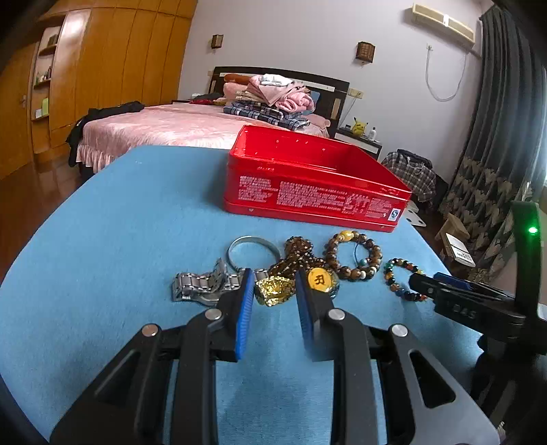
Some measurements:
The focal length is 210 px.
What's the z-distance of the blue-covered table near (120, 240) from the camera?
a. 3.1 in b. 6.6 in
b. 6.6 in
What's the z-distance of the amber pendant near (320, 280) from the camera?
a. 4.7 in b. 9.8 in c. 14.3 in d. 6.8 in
d. 6.8 in
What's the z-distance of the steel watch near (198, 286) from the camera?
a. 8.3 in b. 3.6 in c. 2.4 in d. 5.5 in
d. 5.5 in
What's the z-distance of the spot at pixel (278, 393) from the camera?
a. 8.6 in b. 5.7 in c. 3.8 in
c. 3.8 in
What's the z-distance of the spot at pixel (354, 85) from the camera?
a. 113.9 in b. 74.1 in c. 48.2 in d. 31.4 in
b. 74.1 in
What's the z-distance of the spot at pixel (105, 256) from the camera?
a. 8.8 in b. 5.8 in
b. 5.8 in
